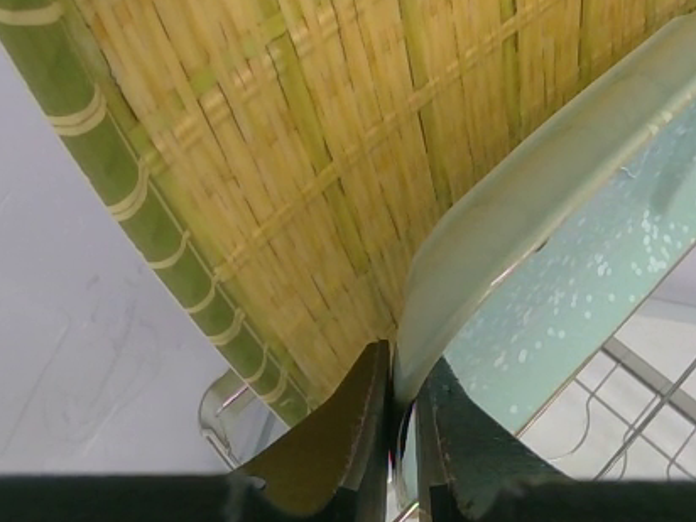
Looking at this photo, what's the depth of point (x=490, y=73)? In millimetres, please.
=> About 183 mm.
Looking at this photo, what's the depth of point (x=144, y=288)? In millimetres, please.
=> Depth: 425 mm.
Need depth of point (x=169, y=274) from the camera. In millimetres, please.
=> Maybe 135 mm.
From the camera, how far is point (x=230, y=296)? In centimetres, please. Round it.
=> Estimated at 15 cm.
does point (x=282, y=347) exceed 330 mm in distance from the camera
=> no
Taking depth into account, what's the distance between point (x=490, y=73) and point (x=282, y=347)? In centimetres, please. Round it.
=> 9 cm or so.
